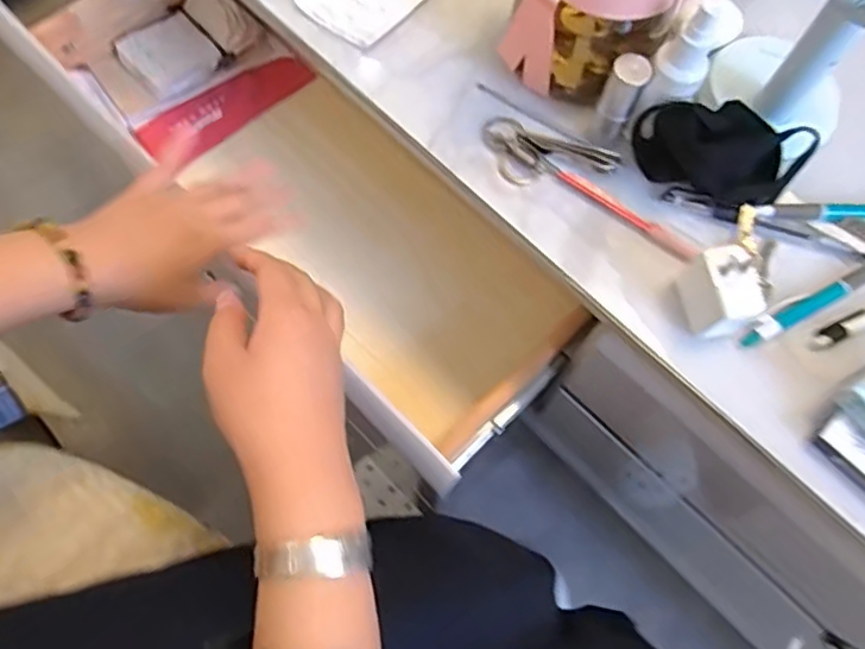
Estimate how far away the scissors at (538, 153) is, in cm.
47.4
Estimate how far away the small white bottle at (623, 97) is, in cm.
45.3
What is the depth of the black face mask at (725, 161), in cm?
45.4
